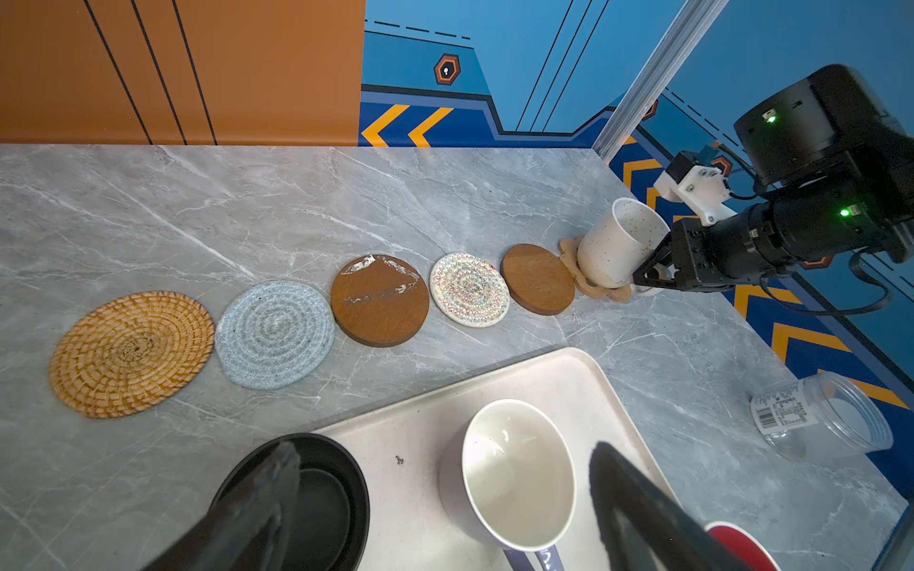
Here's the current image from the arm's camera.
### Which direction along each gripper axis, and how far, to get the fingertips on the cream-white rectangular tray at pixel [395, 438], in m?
It's 0.043 metres to the left, 0.164 metres down and 0.139 metres forward.

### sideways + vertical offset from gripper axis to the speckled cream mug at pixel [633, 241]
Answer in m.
The sideways and vertical offset from the gripper's axis to the speckled cream mug at pixel [633, 241] is 0.239 metres to the right and 0.051 metres down.

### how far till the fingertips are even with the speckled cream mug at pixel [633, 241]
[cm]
31.3 centimetres ahead.

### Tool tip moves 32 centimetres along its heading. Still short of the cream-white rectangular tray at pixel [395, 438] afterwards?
No.

